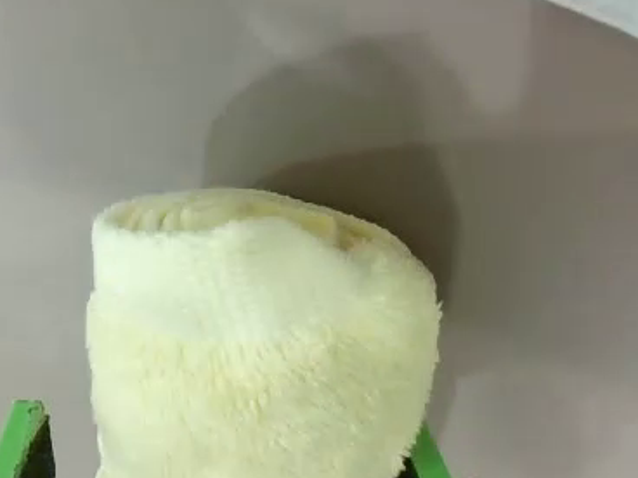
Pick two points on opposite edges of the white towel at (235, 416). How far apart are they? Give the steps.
Actual size ≈ 6.4 cm
Opposite edges: (96, 416), (422, 416)
Apparent size = 422 - 96 = 326 px
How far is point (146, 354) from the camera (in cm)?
10.9
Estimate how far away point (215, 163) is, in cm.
16.4
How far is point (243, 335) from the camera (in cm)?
10.4
